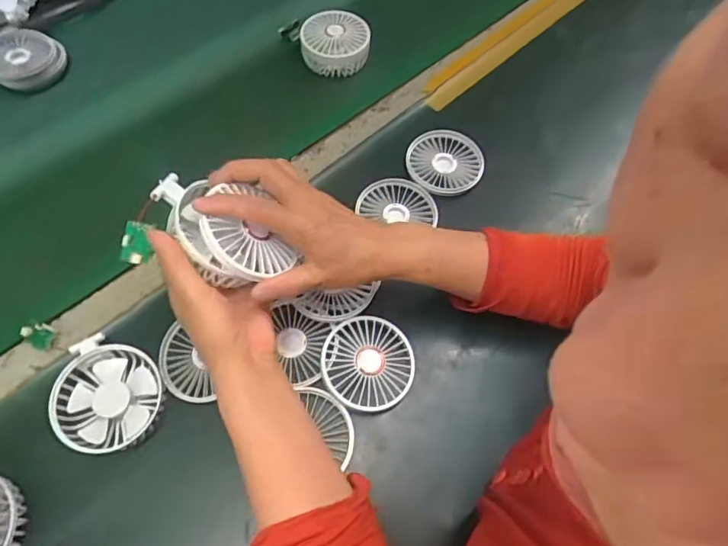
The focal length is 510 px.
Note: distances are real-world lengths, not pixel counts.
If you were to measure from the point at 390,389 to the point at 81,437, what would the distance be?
0.879 feet

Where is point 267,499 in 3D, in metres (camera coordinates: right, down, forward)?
(-0.067, 0.156, 0.352)

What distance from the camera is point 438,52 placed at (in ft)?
3.43

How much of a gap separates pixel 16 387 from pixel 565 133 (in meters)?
0.67

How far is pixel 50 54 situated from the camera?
631 millimetres

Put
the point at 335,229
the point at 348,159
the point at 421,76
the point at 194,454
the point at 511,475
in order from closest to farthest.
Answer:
the point at 511,475, the point at 335,229, the point at 194,454, the point at 348,159, the point at 421,76

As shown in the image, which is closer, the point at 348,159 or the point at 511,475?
the point at 511,475

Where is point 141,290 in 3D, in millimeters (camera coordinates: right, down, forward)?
(-221, 17, 506)

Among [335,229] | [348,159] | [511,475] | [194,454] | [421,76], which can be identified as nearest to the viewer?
[511,475]

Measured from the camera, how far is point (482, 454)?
463 mm

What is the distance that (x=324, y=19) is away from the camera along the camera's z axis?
651 mm

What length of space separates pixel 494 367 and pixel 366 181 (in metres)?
0.25

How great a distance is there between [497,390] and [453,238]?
0.15 metres

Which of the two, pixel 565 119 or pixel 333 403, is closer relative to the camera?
pixel 333 403

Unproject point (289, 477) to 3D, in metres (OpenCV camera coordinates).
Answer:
(-0.052, 0.143, 0.356)

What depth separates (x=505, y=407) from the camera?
0.48 m

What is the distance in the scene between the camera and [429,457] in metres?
0.46

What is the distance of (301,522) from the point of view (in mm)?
344

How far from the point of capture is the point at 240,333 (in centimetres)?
37.8

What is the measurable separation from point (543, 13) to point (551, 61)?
0.251 ft

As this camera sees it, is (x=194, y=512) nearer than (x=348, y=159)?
Yes

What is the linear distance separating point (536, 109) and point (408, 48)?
419mm

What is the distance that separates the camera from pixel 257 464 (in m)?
0.36
